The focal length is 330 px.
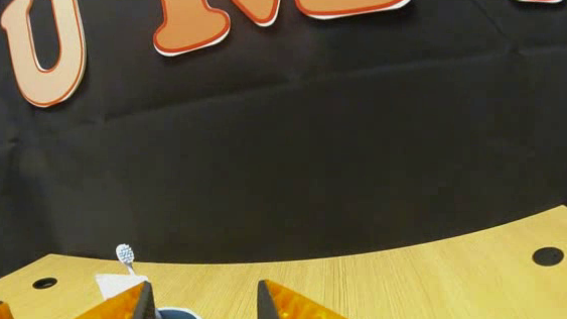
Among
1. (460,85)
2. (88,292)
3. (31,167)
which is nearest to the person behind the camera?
(460,85)

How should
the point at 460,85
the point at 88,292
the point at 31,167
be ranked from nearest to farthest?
1. the point at 460,85
2. the point at 88,292
3. the point at 31,167

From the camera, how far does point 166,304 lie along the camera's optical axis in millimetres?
402

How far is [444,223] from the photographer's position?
44.7 cm

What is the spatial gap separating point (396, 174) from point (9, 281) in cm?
74.5

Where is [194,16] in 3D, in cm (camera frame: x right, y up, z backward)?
(-10.9, 21.8, -38.4)

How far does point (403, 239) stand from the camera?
1.529 feet

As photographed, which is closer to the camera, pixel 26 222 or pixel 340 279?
pixel 340 279

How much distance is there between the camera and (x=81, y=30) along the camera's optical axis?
1.353 ft

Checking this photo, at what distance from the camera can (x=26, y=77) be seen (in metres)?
0.460

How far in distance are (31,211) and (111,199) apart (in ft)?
0.864

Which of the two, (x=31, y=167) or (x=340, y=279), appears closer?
(x=340, y=279)

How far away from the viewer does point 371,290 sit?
15.15 inches

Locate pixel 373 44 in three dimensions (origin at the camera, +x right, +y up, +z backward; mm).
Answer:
(119, 156, -371)

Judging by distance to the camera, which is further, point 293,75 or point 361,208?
point 361,208

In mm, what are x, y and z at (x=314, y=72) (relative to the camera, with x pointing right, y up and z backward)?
(43, 122, -395)

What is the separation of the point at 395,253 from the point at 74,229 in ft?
2.000

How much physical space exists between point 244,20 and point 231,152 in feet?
0.677

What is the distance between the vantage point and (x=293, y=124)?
1.393ft

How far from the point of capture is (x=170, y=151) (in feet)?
1.524

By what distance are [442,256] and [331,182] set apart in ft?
0.714

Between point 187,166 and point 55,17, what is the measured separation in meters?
0.389

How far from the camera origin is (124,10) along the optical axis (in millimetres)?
393
